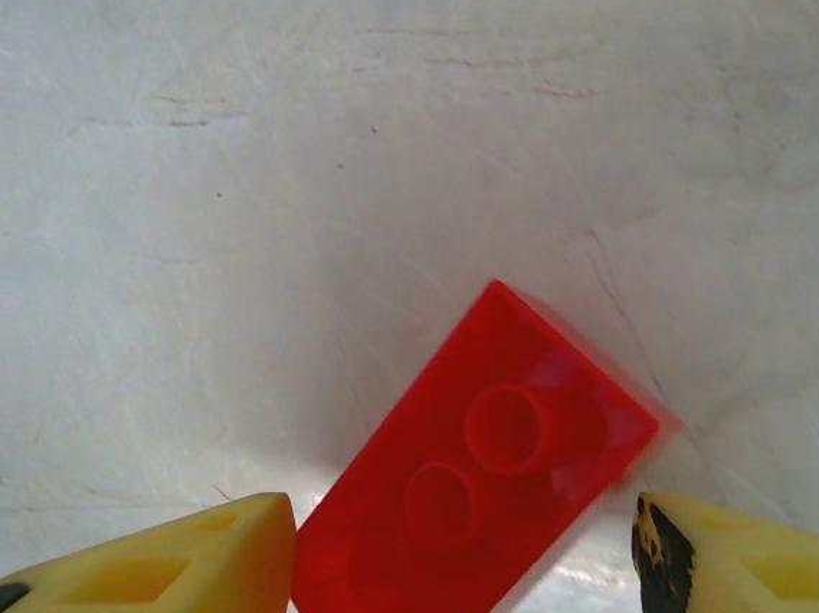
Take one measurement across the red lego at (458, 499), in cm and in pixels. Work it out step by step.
True size ≈ 3.1 cm
Endpoints: (377, 431), (534, 562)
Size in the image = √((534 − 377)² + (562 − 431)²) = 204 px
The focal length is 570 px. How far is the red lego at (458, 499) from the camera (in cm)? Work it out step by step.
Distance from the camera = focal length × true size / size in the image = 570 × 3.1 / 204 = 8.7 cm
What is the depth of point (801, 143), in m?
0.092
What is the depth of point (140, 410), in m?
0.122
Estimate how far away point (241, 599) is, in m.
0.073
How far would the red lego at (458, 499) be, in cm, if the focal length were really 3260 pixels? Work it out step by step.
Distance from the camera = focal length × true size / size in the image = 3260 × 3.1 / 204 = 49.5 cm
